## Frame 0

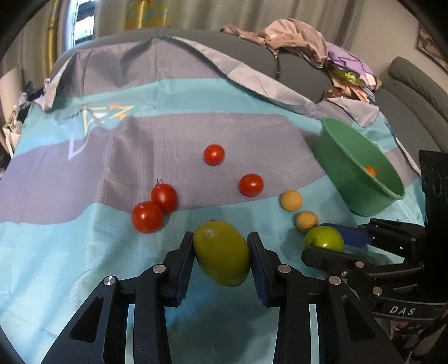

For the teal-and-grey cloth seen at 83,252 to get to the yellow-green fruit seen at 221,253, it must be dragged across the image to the right.
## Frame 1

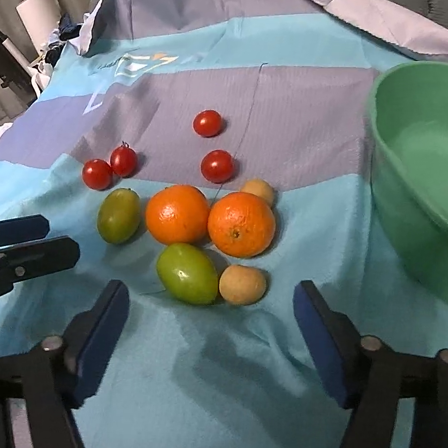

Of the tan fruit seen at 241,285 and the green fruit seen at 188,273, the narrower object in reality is the tan fruit.
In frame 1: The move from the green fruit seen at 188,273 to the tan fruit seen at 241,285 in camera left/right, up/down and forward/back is 1.2 in to the right, 0.2 in down and 0.3 in back.
